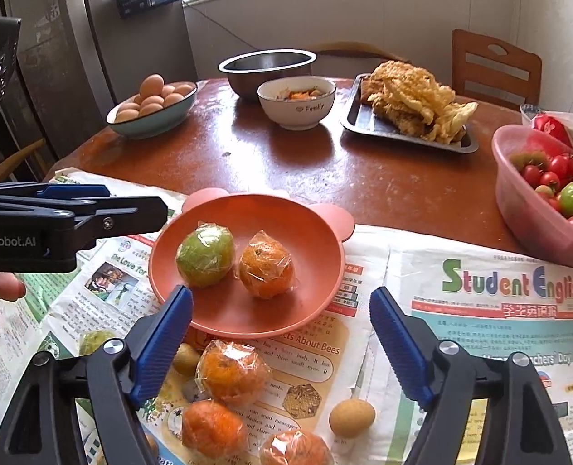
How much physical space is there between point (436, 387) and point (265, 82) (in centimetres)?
46.2

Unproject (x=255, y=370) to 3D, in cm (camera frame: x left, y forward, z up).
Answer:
(1.7, 14.3, -7.8)

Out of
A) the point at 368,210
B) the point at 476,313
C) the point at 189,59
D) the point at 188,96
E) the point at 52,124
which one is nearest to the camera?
the point at 476,313

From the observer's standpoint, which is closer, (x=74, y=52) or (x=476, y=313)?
(x=476, y=313)

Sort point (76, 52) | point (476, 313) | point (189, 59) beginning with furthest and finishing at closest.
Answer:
point (189, 59) > point (76, 52) > point (476, 313)

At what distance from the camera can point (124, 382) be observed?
0.203ft

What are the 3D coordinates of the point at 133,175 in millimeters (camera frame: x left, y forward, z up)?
(216, 343, 78)

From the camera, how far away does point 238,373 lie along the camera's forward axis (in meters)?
0.140

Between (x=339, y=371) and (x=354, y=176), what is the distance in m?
0.209

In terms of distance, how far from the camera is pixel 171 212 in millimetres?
275

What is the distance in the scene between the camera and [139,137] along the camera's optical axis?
16.33 inches

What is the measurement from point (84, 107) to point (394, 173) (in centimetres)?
91.4

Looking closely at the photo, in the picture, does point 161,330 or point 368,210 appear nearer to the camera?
point 161,330

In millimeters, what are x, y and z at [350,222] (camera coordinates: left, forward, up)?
(-51, 219, 7)

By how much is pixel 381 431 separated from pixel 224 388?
0.101m

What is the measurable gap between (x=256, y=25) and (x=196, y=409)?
126.9cm

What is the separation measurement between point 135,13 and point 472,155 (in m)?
0.990

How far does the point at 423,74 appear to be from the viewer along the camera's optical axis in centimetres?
32.4

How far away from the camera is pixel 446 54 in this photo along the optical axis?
0.843 metres

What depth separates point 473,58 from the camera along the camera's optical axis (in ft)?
2.283

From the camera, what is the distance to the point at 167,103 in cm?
40.7

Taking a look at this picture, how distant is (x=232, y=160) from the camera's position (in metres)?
0.341
